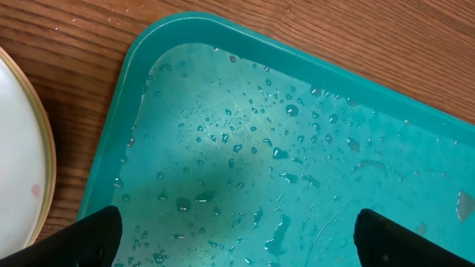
The side offset from the fingertips to the white plate at (27, 145) works out to 11 cm left.
The approach-axis offset between the TCP and the white plate at (27, 145) is 4 cm.
Horizontally, the wet tray at (257, 144) is offset from the gripper to the right.
The end-effector-frame vertical offset from the gripper line to the white plate at (27, 145) comes out to 1 cm up.
